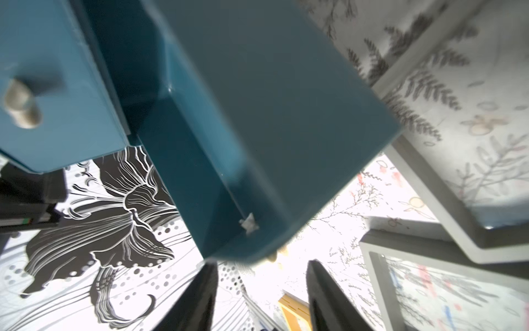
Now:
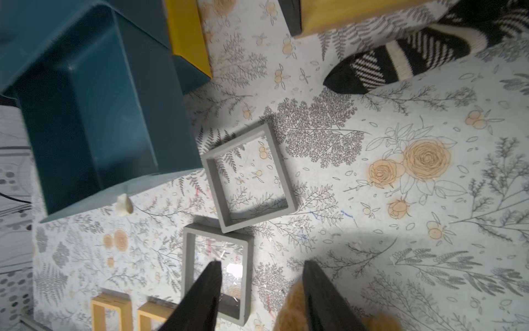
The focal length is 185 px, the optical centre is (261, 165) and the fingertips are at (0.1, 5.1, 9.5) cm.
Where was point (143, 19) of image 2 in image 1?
out of view
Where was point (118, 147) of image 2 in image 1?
[232, 150]
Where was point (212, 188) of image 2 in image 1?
[400, 163]
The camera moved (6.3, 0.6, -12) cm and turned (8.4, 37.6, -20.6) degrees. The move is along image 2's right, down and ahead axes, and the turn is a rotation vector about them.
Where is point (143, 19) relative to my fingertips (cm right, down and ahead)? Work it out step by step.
In image 1: out of view, so can't triangulate
Depth ≈ 17.9 cm
Right of the camera ≈ -11.5 cm
Down from the camera ≈ -13.2 cm
Offset = (right, down, depth) − fingertips = (-11.5, -13.2, 17.9) − (0.1, 5.1, 9.5) = (-11.6, -18.3, 8.4) cm
Between the fingers? no
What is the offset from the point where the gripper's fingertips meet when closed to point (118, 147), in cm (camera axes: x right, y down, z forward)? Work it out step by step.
In image 1: (232, 150)
Lens distortion: small
With the camera's turn undone = (232, 150) rotated by (-8.4, -37.6, 20.6) degrees = (77, 136)
Parallax in x = 77 − 118 = -41 px
Pixels from centre = 77 − 261 = -184 px
Depth = (focal length × move right − pixels from centre × move ahead) / parallax = (185 × 6.3 − (-184) × (-12)) / (-41) = (1165.5 − 2208) / (-41) = -1042.5 / (-41) = 25.4 cm
Right of the camera ≈ -19.7 cm
Down from the camera ≈ -2.3 cm
Offset = (right, down, depth) − fingertips = (-19.7, -2.3, 25.4) − (0.1, 5.1, 9.5) = (-19.8, -7.4, 15.9) cm
Between the fingers? no
